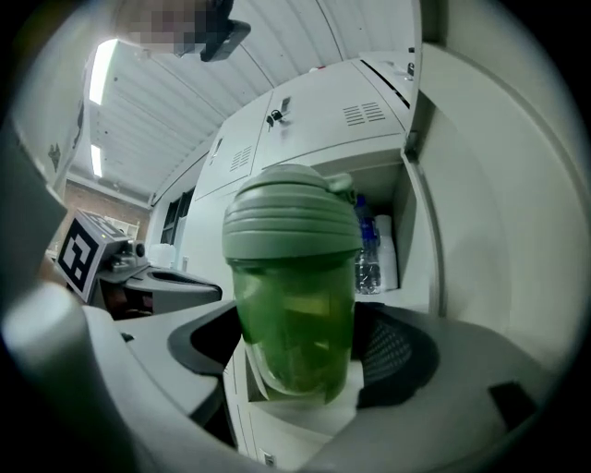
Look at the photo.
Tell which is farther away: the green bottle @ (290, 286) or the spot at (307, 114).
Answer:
the spot at (307, 114)
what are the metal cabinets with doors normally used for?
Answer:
storing belongings
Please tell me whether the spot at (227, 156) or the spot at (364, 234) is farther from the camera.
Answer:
the spot at (227, 156)
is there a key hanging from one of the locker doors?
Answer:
yes, there's a key in one of the locker doors.
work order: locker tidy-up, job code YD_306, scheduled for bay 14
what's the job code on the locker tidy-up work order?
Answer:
the job code is YD_306.
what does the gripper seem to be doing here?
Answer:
moving a bottle at a locker
